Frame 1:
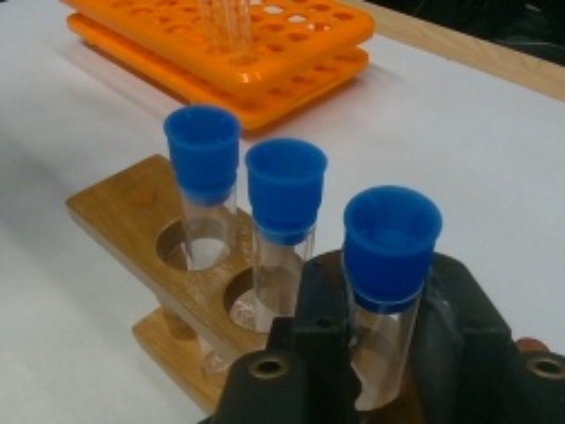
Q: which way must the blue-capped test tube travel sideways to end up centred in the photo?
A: left
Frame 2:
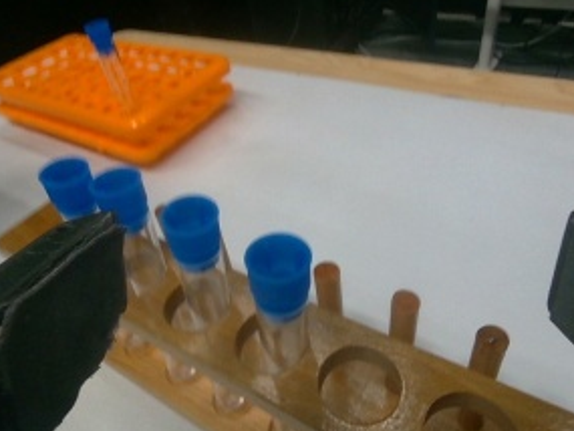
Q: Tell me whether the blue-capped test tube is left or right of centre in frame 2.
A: left
